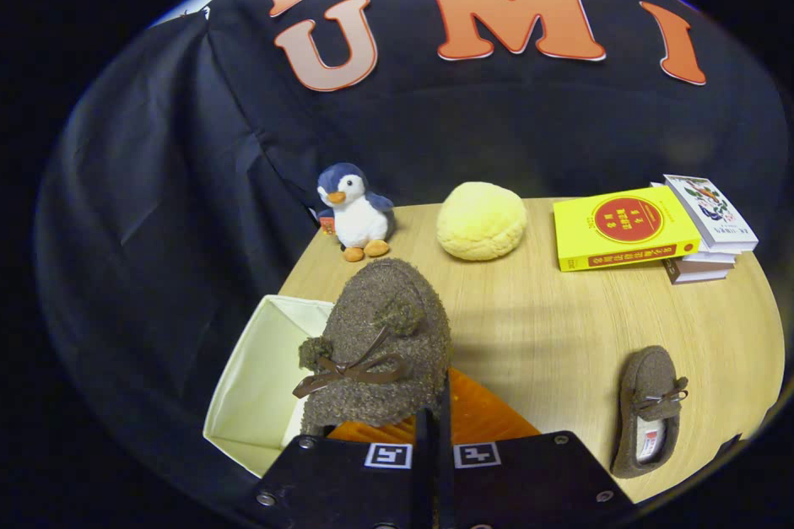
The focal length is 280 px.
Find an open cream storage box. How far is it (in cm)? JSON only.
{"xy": [258, 380], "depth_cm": 28.5}
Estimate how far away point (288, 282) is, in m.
0.633
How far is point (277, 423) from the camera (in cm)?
29.4
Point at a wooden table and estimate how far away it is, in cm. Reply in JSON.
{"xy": [562, 331], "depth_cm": 37.7}
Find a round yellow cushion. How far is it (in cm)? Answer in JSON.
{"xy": [481, 220], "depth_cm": 45.3}
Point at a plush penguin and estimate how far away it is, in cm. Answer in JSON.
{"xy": [354, 211], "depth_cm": 54.4}
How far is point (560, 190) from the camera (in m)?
0.643
